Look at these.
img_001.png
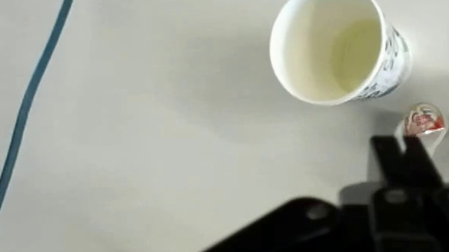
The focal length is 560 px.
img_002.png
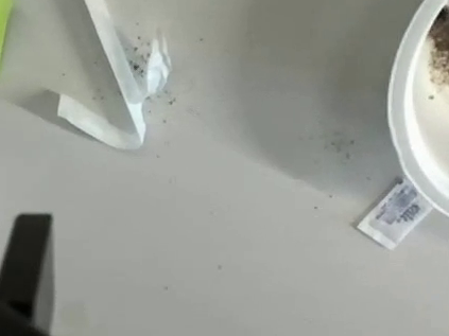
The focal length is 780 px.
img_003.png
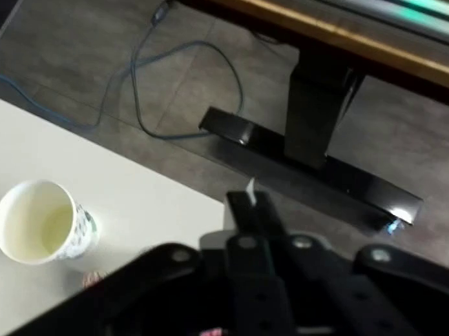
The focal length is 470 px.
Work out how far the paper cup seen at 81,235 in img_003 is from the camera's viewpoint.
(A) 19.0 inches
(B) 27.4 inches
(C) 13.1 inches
(A)
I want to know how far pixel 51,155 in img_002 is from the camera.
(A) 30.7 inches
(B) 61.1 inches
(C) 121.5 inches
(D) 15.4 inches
(D)
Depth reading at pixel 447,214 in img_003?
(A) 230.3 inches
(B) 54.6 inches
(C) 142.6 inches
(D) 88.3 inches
(B)
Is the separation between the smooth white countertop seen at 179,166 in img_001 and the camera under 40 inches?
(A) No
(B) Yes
(B)
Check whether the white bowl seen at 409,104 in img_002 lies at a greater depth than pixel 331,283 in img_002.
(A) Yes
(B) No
(B)
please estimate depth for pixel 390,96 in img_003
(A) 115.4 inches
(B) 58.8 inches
(B)
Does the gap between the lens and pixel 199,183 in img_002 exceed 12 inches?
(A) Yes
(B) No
(A)
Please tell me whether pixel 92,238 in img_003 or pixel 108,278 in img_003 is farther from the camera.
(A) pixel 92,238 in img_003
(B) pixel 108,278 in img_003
(A)
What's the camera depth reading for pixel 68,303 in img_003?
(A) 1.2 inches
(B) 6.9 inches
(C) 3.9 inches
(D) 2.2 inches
(C)
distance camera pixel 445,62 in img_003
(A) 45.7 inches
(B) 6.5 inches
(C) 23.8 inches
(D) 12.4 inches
(C)
